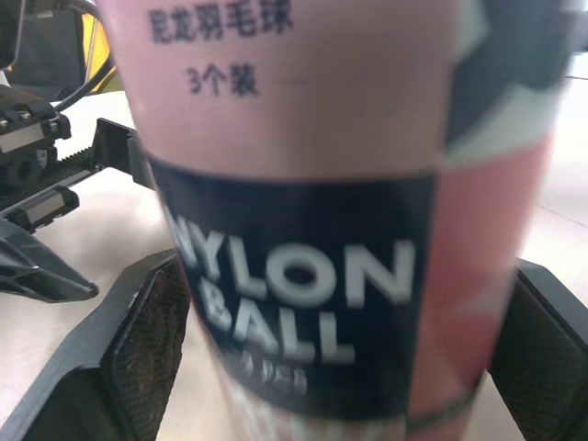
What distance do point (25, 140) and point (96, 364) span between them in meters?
0.131

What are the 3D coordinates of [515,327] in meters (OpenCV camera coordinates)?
(0.042, 0.020, 0.068)

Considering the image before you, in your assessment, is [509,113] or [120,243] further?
[120,243]

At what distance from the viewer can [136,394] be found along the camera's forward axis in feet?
0.201

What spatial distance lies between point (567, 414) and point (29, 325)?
0.156 m

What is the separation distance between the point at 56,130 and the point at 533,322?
18.1 cm

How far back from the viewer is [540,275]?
6.8 centimetres

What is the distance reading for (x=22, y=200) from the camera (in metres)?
0.146

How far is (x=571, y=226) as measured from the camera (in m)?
0.173

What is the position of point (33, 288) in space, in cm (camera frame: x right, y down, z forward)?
(-9.2, 2.2, 12.3)

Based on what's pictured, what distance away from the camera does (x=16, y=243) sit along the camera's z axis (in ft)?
0.374

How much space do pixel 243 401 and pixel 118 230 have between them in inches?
6.05

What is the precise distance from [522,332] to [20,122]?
17.8cm

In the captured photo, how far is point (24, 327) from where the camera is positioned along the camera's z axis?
0.414 ft

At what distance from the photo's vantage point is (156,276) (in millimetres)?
69

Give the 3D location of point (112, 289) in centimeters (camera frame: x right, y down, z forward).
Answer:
(-3.4, 1.2, 6.6)

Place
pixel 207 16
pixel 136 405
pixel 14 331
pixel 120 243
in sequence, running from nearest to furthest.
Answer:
1. pixel 207 16
2. pixel 136 405
3. pixel 14 331
4. pixel 120 243

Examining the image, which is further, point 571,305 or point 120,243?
point 120,243

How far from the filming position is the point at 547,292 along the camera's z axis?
0.209 feet

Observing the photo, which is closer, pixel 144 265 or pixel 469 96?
pixel 469 96

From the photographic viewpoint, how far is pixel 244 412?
0.225 feet

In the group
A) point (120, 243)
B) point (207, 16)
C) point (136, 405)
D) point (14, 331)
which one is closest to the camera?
point (207, 16)
